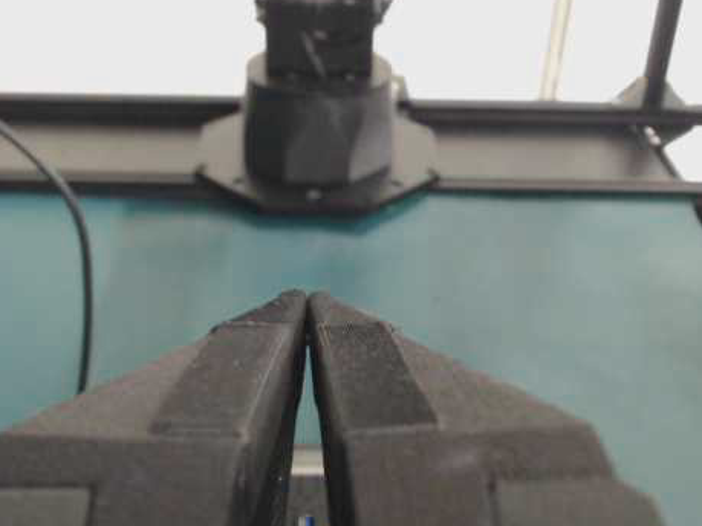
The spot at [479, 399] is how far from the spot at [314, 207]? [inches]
Best guess: 26.3 inches.

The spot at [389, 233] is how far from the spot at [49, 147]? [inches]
Best guess: 12.7 inches.

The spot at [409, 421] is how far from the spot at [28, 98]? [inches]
Best guess: 35.6 inches.

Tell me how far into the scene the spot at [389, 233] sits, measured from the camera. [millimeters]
Estimated at 741 millimeters.

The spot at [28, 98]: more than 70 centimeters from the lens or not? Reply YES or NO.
YES

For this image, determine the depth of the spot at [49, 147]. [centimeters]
I'd estimate 84.9 centimeters.

